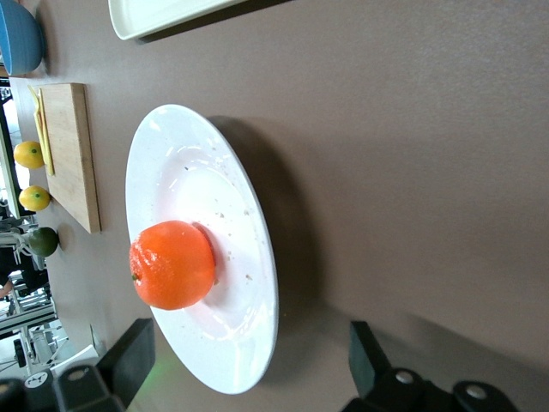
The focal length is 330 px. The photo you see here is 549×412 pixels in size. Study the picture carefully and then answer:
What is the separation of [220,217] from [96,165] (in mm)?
349

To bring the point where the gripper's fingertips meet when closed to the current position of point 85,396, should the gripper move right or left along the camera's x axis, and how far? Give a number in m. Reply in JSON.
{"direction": "left", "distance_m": 0.044}

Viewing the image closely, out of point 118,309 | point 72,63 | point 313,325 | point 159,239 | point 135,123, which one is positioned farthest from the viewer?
point 118,309

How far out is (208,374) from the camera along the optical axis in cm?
26.8

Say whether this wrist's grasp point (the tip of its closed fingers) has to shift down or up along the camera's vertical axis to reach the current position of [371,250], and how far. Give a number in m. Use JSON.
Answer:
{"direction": "up", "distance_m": 0.037}

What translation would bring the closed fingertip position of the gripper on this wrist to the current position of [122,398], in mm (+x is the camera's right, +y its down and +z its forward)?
(-44, 8, -47)

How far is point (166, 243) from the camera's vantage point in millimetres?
251

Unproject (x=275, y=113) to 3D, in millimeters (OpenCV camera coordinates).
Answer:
(-1, -58, 206)

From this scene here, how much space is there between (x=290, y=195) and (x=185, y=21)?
0.509 ft

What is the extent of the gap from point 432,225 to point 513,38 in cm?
7.5

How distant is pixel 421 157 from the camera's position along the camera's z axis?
145 mm

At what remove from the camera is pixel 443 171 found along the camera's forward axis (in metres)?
0.140

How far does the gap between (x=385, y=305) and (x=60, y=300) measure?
1.193 m

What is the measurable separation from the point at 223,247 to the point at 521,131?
20.7cm

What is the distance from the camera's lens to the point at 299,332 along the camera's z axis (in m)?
0.225

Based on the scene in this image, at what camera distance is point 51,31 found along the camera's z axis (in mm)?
557

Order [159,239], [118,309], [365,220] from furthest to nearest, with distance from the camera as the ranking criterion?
[118,309]
[159,239]
[365,220]

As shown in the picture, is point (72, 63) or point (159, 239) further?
point (72, 63)

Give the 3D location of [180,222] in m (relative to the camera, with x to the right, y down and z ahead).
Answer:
(-0.080, 0.013, 0.276)

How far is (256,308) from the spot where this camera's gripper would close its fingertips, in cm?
8.1

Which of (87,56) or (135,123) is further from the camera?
(87,56)

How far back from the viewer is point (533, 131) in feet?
0.379

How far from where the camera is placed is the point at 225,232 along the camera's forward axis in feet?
0.854

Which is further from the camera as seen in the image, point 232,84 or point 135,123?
point 135,123

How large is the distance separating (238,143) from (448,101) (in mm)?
142

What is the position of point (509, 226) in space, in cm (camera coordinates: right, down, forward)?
(8.9, 0.7, 12.5)

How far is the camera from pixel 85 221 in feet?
1.841
